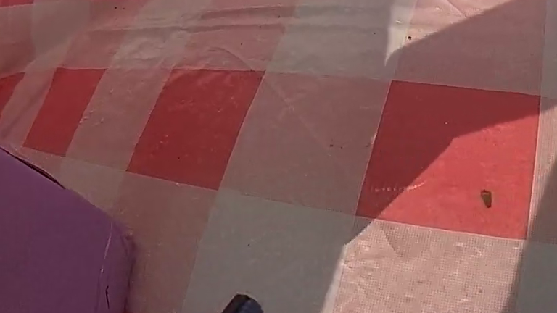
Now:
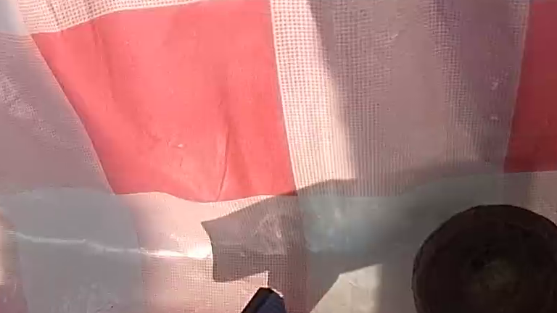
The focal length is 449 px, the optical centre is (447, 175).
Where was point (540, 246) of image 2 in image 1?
out of view
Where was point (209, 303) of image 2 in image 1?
out of view
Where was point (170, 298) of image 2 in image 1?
out of view
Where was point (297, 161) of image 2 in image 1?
out of view
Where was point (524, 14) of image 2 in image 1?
out of view
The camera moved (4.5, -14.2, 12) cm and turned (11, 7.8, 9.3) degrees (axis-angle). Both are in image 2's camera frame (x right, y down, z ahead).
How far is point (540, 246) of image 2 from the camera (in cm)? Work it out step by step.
Match in image 1: out of view, so can't triangulate
Estimated depth ≈ 9.9 cm
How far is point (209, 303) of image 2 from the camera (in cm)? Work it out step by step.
Match in image 1: out of view, so can't triangulate
Estimated depth ≈ 11.5 cm
